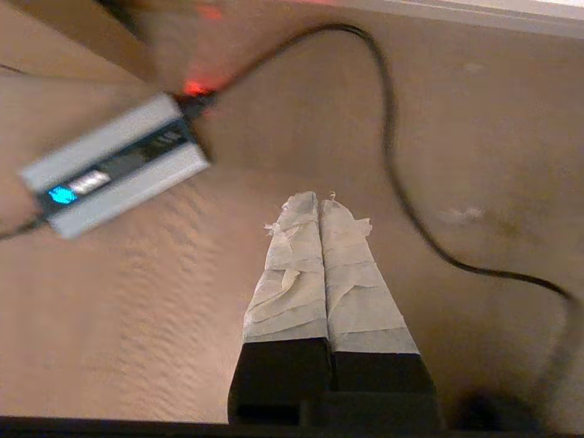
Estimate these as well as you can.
[request] Checking: how far is pixel [440, 164] from my camera right now?
[reply] roughly 56.9 cm
[request] Distance between pixel [561, 172] and pixel [457, 247] please
[reply] roughly 18.2 cm
[request] In three-dimensional space, how far apart are pixel [78, 229] and pixel [108, 386]?
[reply] roughly 26.2 cm
[request] How far does pixel [219, 106] lie from the point of view of this shot?
[reply] roughly 53.4 cm
[request] Which is further off, pixel [457, 247] or pixel [78, 229]?
[reply] pixel [457, 247]
[request] Find the depth of pixel [561, 172].
[reply] roughly 58.4 cm
[request] Estimate depth: pixel [17, 149].
[reply] roughly 52.4 cm
[request] Pixel [108, 386] is how far from the camera?
[reply] roughly 59.1 cm
